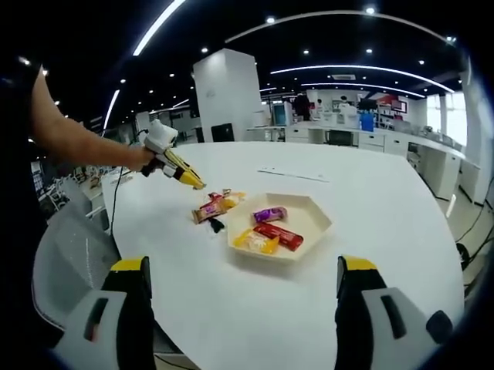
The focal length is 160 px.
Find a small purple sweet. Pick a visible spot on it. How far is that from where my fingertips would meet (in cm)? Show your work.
Where the fingertips would meet: at (257, 253), depth ~ 12.8 cm
Small purple sweet: at (275, 213), depth ~ 34.6 cm
Forward = object depth - fingertip depth = 34.6 - 12.8 = 21.8 cm
Right of the fingertips ~ 5.5 cm
Down from the fingertips ~ 0.4 cm
Total distance = sqrt(forward**2 + right**2 + down**2) = sqrt(21.8**2 + 5.5**2 + 0.4**2) = 22.5 cm
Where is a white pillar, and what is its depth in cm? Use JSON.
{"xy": [225, 76], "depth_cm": 260.5}
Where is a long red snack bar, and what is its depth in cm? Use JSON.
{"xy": [290, 239], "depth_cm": 27.4}
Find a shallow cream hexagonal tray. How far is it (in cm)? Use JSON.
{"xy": [307, 221], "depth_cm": 33.0}
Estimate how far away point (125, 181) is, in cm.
86.6
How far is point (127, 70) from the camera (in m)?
2.263
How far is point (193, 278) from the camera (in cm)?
23.6
